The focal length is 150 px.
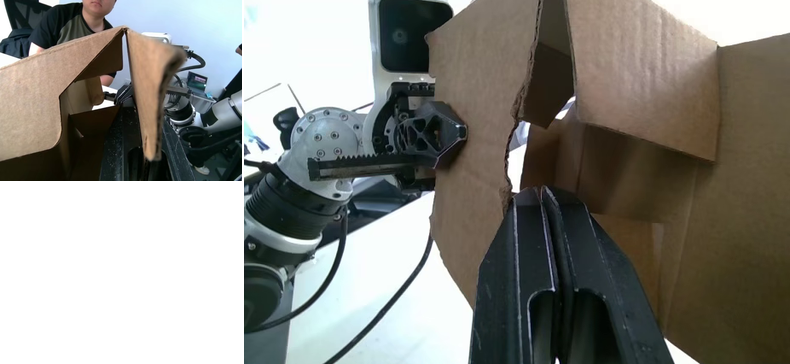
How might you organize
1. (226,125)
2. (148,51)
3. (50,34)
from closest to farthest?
(148,51) → (226,125) → (50,34)

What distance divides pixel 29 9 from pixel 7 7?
0.104 m

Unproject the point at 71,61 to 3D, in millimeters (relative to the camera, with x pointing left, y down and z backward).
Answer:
(21, -12, -63)

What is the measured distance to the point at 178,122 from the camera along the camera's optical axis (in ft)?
1.161

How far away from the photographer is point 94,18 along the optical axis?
801 mm

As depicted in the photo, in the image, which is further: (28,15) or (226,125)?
(28,15)

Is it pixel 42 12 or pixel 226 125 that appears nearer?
pixel 226 125

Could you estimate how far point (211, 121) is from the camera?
13.38 inches

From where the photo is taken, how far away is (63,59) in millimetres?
63

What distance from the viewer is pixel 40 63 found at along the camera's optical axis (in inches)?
2.55

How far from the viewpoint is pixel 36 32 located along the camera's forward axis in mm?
788

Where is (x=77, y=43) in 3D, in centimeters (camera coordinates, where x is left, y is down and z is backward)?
(1.8, -2.0, -6.4)

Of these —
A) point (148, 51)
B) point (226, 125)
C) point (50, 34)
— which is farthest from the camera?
point (50, 34)

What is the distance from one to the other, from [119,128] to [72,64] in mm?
34

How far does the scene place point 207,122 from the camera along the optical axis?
34.6 centimetres

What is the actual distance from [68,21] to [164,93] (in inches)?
34.58

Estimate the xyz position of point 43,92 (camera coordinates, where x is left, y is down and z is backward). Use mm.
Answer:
(32, 1, -62)

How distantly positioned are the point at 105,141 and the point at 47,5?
1152mm

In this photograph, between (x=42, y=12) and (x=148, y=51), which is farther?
(x=42, y=12)

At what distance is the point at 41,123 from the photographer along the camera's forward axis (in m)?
0.061

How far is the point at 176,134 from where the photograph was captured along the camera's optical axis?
68 millimetres

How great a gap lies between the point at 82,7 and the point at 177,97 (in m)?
0.764

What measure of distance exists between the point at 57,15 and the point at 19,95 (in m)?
0.869
